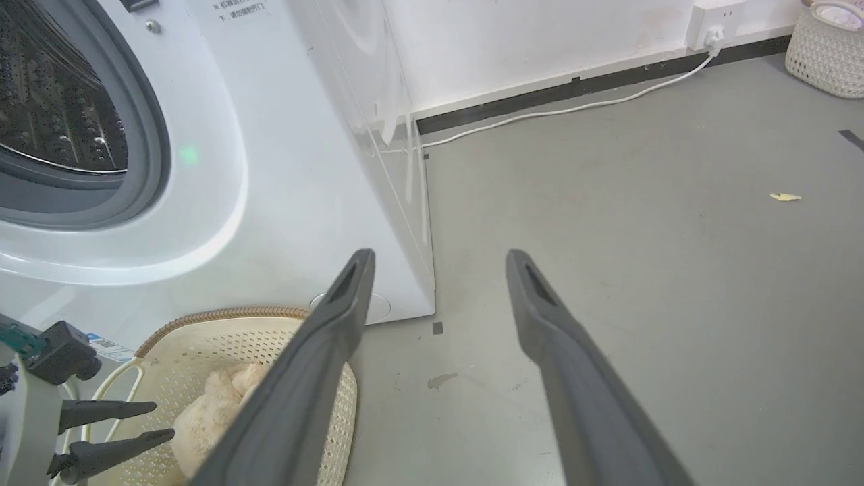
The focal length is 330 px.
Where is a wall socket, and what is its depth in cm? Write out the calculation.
Position in the image: (718, 19)
Edge pixels: (689, 25), (739, 25)
Apparent size = 739 - 689 = 50 px
Real size ≈ 10.8 cm
Distance = focal length * real size / apparent size = 330 * 10.8 / 50 = 71.3 cm
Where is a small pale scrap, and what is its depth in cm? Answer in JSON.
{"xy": [781, 196], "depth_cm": 52.3}
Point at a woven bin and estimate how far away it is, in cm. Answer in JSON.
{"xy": [214, 339], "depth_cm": 48.1}
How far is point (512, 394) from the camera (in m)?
0.441
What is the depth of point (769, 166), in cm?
56.2
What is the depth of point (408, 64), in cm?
73.4
